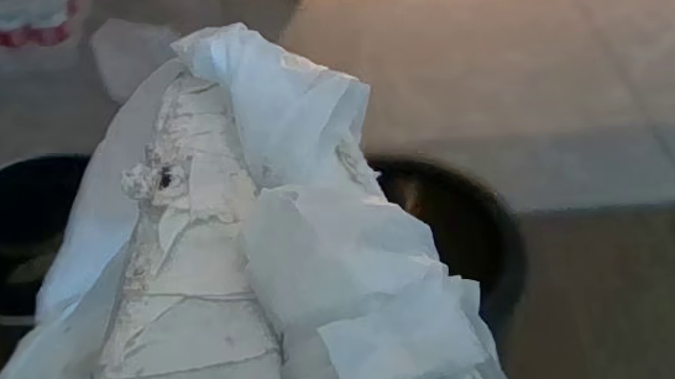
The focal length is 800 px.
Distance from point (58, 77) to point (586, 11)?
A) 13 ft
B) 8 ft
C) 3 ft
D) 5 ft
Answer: C) 3 ft
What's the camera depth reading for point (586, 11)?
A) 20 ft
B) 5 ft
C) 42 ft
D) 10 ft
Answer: B) 5 ft
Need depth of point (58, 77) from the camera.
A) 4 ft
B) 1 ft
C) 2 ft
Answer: A) 4 ft
